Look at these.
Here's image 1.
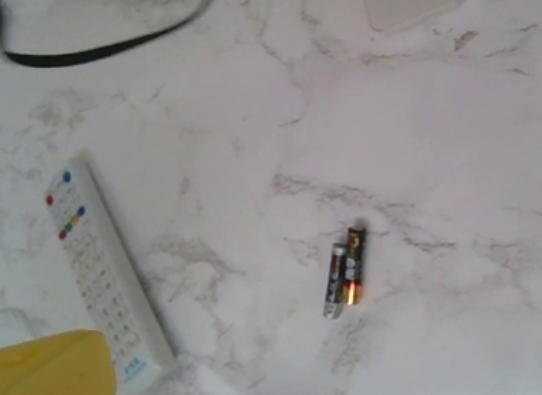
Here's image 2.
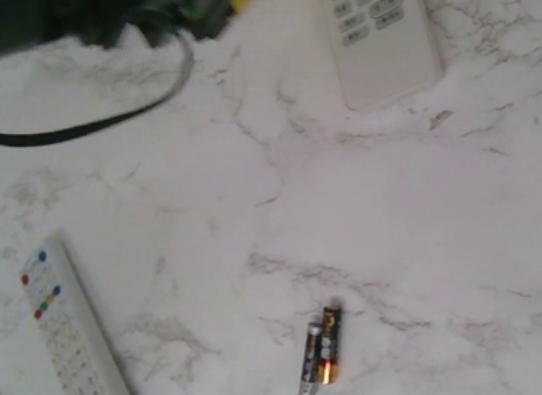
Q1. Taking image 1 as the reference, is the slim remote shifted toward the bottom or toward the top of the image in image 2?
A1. Toward the bottom.

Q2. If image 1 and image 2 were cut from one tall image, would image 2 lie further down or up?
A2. Up.

